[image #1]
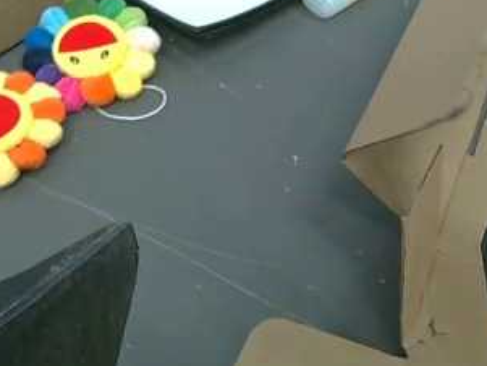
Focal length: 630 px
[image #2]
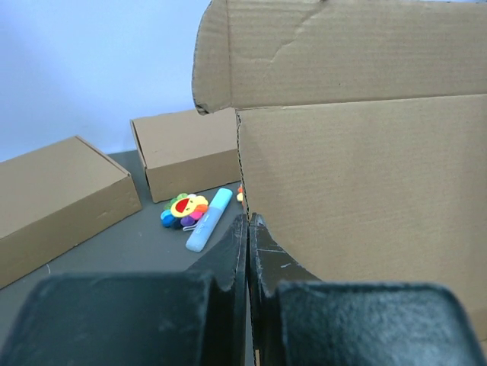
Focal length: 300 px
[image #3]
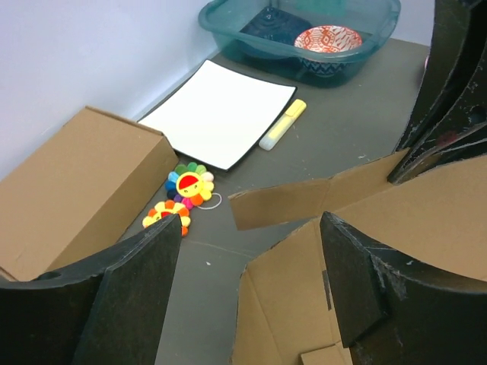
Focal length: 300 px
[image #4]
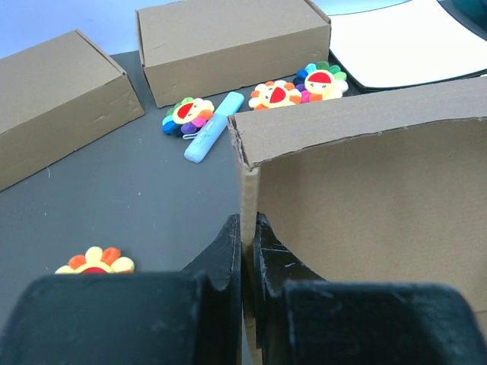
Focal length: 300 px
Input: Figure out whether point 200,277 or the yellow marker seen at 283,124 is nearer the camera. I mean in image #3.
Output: point 200,277
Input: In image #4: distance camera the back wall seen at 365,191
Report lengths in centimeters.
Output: 18
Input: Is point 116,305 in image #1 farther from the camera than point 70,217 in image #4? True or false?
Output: false
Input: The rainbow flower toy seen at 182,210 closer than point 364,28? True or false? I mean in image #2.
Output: false
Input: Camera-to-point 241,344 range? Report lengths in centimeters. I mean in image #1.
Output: 26
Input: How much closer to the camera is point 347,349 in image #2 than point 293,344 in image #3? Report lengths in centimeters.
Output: 23
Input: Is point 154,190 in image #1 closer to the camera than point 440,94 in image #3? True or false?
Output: false
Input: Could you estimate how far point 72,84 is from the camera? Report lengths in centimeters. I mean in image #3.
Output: 49
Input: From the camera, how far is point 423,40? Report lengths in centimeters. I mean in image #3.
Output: 60
